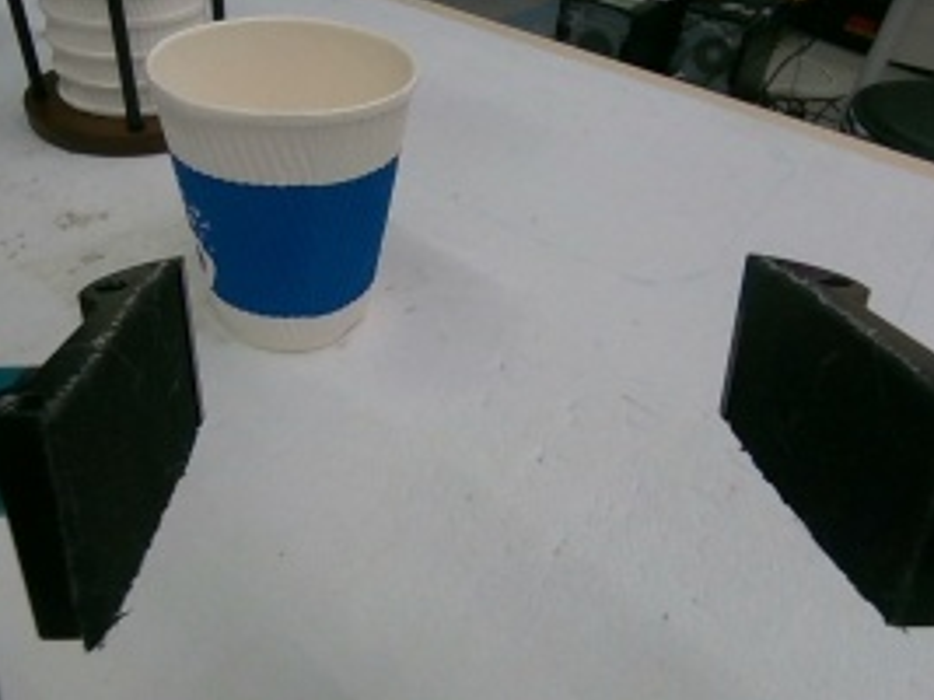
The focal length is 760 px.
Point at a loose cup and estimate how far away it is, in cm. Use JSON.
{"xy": [285, 180], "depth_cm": 21.5}
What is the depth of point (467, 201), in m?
0.346
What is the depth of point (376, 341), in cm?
27.0
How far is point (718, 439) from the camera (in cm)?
24.4
